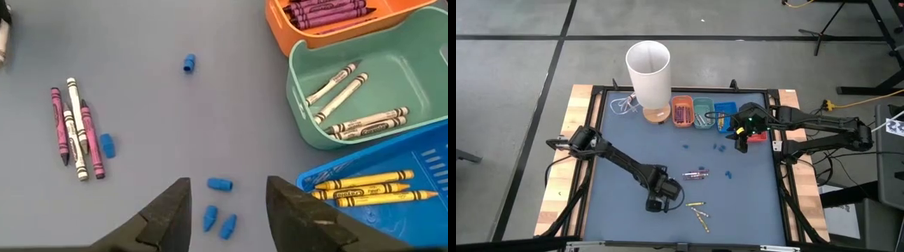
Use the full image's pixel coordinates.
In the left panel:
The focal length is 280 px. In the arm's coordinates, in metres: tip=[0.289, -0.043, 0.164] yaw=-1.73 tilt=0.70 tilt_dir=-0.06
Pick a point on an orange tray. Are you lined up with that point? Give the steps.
Orange tray: pixel (407, 10)
Spot straight below the gripper: (226, 222)
Error right in the picture ≈ 0.166 m
Error up in the picture ≈ 0.179 m
Picture right, in the arm's axes = (cos(yaw), sin(yaw)) = (cos(-1.73), sin(-1.73)) = (-0.159, -0.987)
Picture up, in the arm's axes = (-sin(yaw), cos(yaw)) = (0.987, -0.159)
Move = error right × picture right + error up × picture up = 0.166 × (-0.159, -0.987) + 0.179 × (0.987, -0.159) = (0.150, -0.192) m
Goal = tip + move = (0.289, -0.043) + (0.150, -0.192) = (0.439, -0.235) m
Length of the move = √(0.150² + (-0.192)²) = 0.244 m
Lined up (within 0.02 m)? 0.244 ≥ 0.02, so no
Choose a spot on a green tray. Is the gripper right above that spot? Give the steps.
Green tray: pixel (434, 84)
Spot straight below the gripper: (226, 222)
Error right in the picture ≈ 0.206 m
Error up in the picture ≈ 0.129 m
Picture right, in the arm's axes = (cos(yaw), sin(yaw)) = (cos(-1.73), sin(-1.73)) = (-0.159, -0.987)
Picture up, in the arm's axes = (-sin(yaw), cos(yaw)) = (0.987, -0.159)
Move = error right × picture right + error up × picture up = 0.206 × (-0.159, -0.987) + 0.129 × (0.987, -0.159) = (0.095, -0.224) m
Goal = tip + move = (0.289, -0.043) + (0.095, -0.224) = (0.384, -0.267) m
Length of the move = √(0.095² + (-0.224)²) = 0.243 m
Lined up (within 0.02 m)? 0.243 ≥ 0.02, so no
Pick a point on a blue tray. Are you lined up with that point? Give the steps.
Blue tray: pixel (443, 157)
Spot straight below the gripper: (226, 222)
Error right in the picture ≈ 0.196 m
Error up in the picture ≈ 0.056 m
Picture right, in the arm's axes = (cos(yaw), sin(yaw)) = (cos(-1.73), sin(-1.73)) = (-0.159, -0.987)
Picture up, in the arm's axes = (-sin(yaw), cos(yaw)) = (0.987, -0.159)
Move = error right × picture right + error up × picture up = 0.196 × (-0.159, -0.987) + 0.056 × (0.987, -0.159) = (0.024, -0.202) m
Goal = tip + move = (0.289, -0.043) + (0.024, -0.202) = (0.313, -0.245) m
Length of the move = √(0.024² + (-0.202)²) = 0.203 m
Lined up (within 0.02 m)? 0.203 ≥ 0.02, so no
